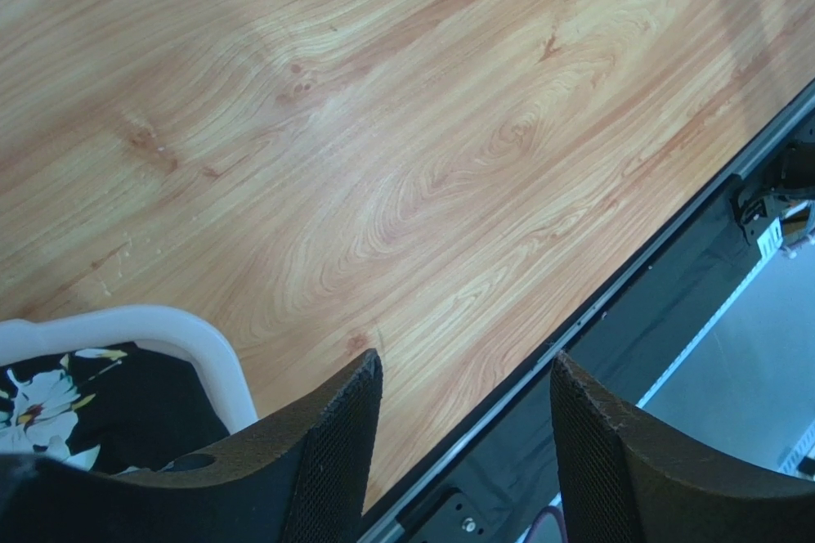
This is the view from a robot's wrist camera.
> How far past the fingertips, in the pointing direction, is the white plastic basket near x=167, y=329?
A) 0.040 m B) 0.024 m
A)
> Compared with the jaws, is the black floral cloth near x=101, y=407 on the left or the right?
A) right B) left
B)
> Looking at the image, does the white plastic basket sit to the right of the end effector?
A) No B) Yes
A)
